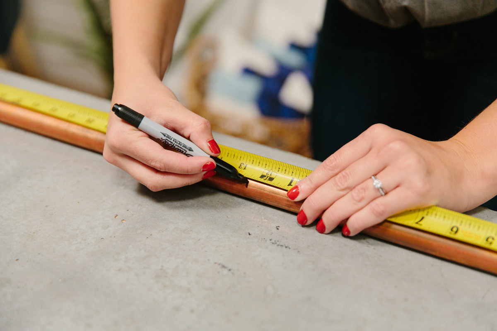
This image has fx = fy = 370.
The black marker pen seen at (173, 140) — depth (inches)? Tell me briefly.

Somewhere near 12.7 inches.

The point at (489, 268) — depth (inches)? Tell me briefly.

Somewhere near 11.8 inches.

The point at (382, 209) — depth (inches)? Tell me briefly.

Somewhere near 11.6 inches.

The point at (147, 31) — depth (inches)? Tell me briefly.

Somewhere near 15.2 inches.

